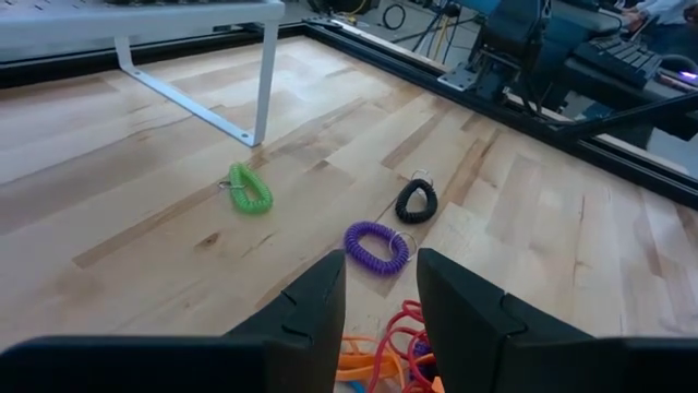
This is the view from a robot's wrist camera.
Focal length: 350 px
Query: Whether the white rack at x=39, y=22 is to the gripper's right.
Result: no
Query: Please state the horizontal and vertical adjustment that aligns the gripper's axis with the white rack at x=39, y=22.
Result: 0.154 m to the left / 0.077 m up
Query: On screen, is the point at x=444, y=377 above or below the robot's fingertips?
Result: below
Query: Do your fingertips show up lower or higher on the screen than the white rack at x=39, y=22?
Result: lower
